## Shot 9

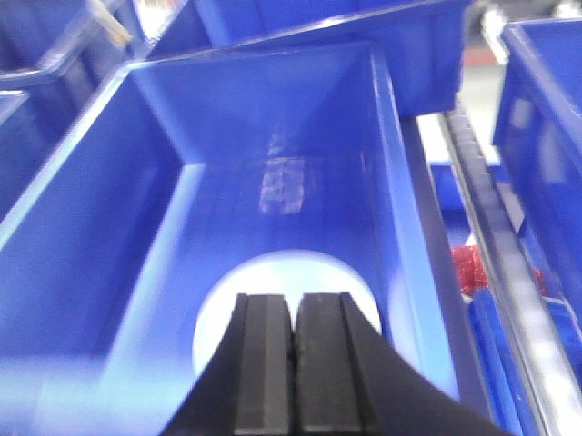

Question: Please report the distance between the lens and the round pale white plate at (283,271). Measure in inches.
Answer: 17.5 in

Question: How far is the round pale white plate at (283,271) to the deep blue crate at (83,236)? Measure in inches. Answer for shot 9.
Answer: 8.4 in

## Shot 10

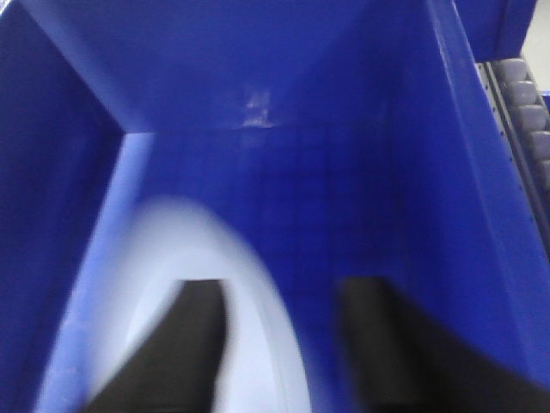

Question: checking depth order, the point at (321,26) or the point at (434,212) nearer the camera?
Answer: the point at (434,212)

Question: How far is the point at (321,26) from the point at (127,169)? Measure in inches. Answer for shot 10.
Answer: 9.7 in

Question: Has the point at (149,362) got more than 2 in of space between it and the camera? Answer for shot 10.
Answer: yep

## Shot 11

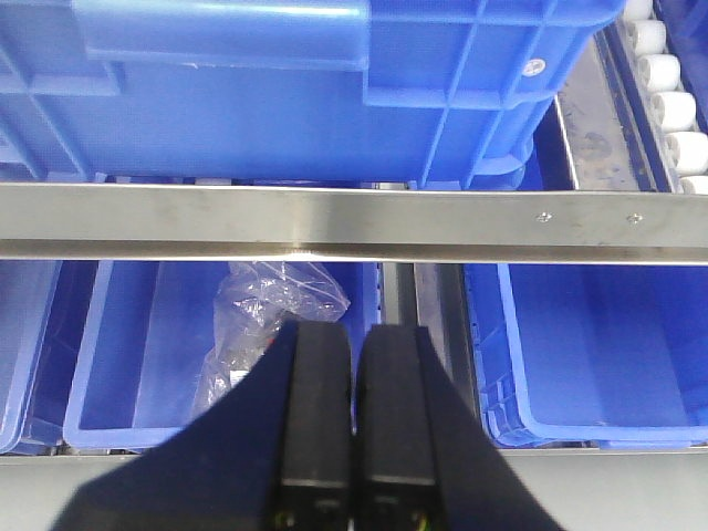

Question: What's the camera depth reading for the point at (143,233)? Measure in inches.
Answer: 14.0 in

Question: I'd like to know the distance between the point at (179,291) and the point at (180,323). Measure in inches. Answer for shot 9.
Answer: 1.8 in

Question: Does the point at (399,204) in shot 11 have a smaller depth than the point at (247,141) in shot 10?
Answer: yep

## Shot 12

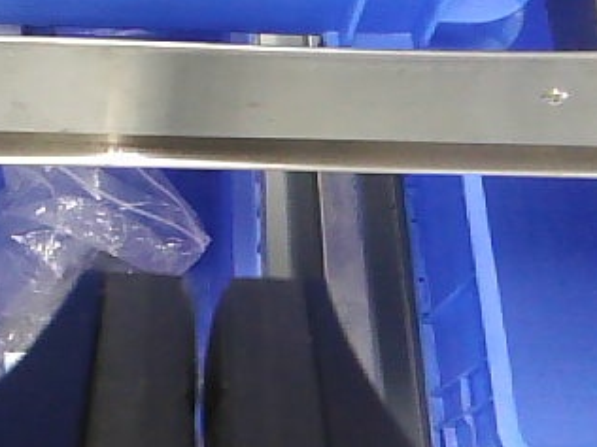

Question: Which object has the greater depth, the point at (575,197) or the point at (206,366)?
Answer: the point at (575,197)

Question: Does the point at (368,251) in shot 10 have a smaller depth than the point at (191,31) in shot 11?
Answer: nope

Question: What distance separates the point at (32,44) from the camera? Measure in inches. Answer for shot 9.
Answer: 40.7 in

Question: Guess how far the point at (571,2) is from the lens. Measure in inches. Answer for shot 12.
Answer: 13.4 in

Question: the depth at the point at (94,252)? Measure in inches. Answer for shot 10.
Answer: 15.6 in

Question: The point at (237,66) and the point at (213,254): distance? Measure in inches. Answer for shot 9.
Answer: 9.8 in

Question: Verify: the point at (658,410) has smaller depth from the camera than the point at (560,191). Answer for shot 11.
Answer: nope

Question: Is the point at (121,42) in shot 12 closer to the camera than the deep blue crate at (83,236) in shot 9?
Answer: yep

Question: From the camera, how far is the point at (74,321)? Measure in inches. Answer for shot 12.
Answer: 4.1 in

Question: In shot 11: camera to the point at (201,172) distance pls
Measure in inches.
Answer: 12.3 in

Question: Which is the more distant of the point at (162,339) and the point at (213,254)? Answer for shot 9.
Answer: the point at (213,254)

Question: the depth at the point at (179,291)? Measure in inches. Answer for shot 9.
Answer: 20.1 in

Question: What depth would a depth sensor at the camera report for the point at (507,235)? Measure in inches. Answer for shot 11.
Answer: 14.0 in

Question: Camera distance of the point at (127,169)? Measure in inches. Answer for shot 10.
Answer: 17.7 in

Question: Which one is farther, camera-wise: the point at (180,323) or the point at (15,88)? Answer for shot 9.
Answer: the point at (15,88)

